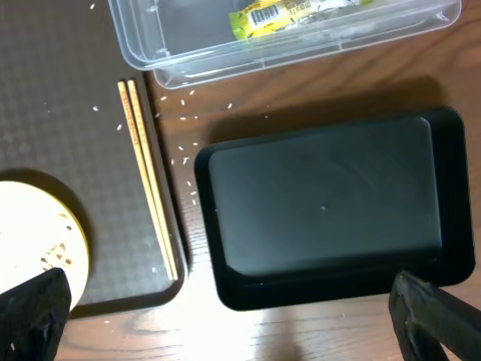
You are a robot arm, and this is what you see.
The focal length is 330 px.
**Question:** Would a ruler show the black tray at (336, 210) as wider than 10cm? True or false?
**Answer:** True.

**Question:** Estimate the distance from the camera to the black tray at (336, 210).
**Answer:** 36.9cm.

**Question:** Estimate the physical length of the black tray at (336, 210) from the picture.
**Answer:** 27.5cm.

